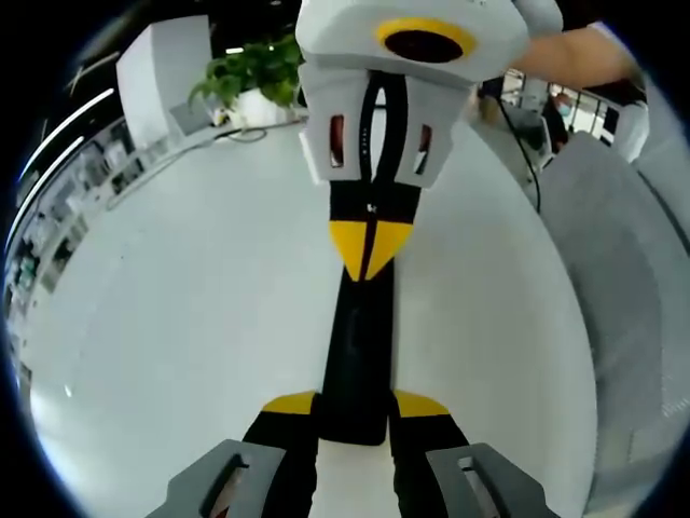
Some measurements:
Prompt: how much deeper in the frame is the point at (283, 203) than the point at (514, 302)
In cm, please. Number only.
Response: 8.9

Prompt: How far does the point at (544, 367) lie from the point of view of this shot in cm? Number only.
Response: 12.6

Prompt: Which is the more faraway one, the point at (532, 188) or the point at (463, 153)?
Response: point at (463, 153)

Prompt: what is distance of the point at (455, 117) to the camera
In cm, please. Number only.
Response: 8.7

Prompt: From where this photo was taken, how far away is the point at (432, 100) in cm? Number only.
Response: 8.2

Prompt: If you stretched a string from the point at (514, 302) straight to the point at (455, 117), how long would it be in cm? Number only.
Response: 15.2

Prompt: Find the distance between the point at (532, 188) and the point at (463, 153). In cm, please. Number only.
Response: 14.4

